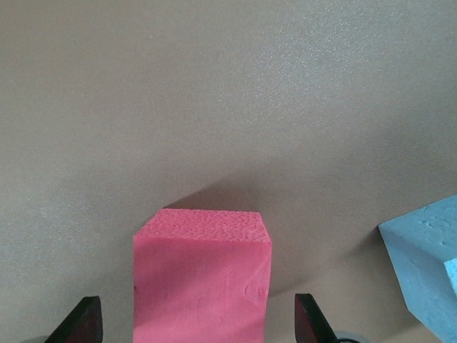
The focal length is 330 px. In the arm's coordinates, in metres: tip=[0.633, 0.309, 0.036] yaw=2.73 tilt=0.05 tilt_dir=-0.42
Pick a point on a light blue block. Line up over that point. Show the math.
Light blue block: pixel (448, 274)
Going straight down, the gripper lands at: (198, 300)
Error right in the image: about 0.110 m
Error up in the image: about 0.021 m
Image right, in the arm's axes = (cos(yaw), sin(yaw)) = (cos(2.73), sin(2.73)) = (-0.916, 0.400)
Image up, in the arm's axes = (-sin(yaw), cos(yaw)) = (-0.400, -0.916)
Move = error right * image right + error up * image up = 0.110 * (-0.916, 0.400) + 0.021 * (-0.400, -0.916) = (-0.109, 0.025) m
Target = tip + move = (0.633, 0.309) + (-0.109, 0.025) = (0.524, 0.334) m
Distance to move = sqrt((-0.109)^2 + 0.025^2) = 0.112 m
Lined up already (within 0.02 m)? 0.112 >= 0.02, so no
